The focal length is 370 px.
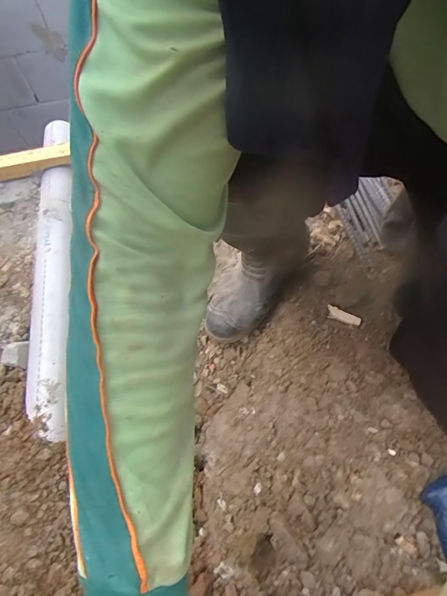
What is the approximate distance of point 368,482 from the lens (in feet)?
1.429

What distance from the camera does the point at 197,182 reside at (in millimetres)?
218

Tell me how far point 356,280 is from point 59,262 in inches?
21.99

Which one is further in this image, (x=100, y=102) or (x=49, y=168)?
(x=49, y=168)

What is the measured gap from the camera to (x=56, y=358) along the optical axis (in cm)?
60.9

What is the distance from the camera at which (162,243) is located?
0.236 m

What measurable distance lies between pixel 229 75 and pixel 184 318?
0.146 meters

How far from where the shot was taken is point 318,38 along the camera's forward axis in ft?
0.585

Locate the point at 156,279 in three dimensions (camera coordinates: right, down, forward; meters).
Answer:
(-0.043, -0.012, 0.237)

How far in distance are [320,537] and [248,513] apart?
0.297ft

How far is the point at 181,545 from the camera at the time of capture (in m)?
0.228

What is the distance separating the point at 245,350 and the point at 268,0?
53.0cm

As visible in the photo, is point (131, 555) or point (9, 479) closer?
point (131, 555)

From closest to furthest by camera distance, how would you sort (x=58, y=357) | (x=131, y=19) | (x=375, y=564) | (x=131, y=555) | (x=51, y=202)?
(x=131, y=19)
(x=131, y=555)
(x=375, y=564)
(x=58, y=357)
(x=51, y=202)

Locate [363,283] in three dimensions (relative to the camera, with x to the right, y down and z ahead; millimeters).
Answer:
(249, -25, 652)

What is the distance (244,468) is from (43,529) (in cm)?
27.9

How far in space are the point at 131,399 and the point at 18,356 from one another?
0.504 m

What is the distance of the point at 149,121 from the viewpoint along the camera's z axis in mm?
196

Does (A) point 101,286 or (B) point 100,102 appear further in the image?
(A) point 101,286

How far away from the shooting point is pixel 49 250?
0.712 m

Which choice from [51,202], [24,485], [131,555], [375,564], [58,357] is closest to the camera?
[131,555]

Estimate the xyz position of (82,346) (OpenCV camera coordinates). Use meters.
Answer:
(-0.091, 0.031, 0.236)

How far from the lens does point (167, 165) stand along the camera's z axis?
20.8 centimetres
